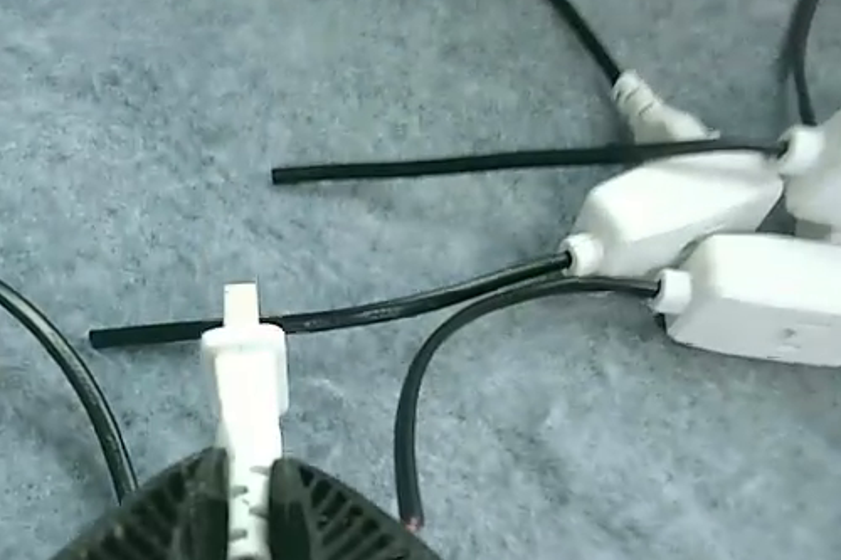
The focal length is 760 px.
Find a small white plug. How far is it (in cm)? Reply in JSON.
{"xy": [779, 298], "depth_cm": 19.1}
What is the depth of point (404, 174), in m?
0.233
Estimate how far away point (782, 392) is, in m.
0.224
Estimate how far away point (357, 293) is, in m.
0.222
